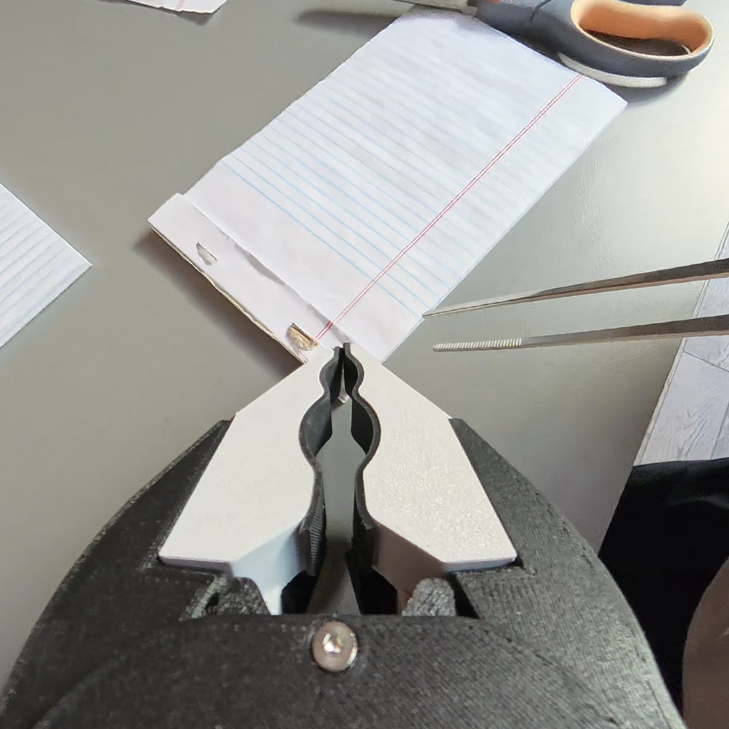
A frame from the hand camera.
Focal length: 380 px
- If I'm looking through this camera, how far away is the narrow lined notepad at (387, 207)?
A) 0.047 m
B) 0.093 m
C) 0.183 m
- C) 0.183 m
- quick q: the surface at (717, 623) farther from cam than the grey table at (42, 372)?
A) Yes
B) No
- A) Yes
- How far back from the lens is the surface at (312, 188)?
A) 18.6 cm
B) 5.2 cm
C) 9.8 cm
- A) 18.6 cm
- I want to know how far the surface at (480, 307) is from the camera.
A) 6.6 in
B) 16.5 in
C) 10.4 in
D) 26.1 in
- A) 6.6 in
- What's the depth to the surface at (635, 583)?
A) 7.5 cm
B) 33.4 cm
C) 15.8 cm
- B) 33.4 cm
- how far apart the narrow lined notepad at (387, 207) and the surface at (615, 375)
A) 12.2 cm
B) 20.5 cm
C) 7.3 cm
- A) 12.2 cm
